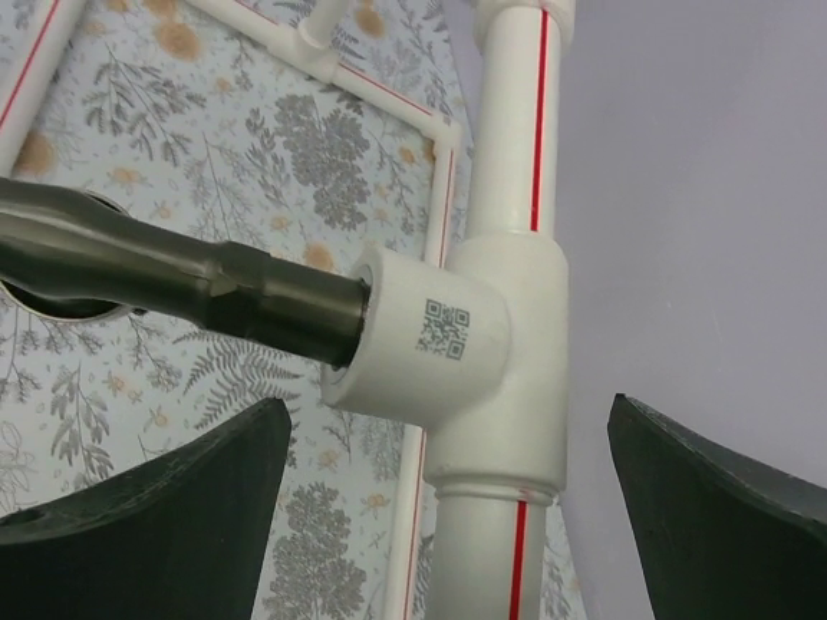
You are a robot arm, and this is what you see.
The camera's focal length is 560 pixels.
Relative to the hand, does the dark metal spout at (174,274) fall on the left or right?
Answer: left
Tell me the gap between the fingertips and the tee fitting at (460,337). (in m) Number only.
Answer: 0.035
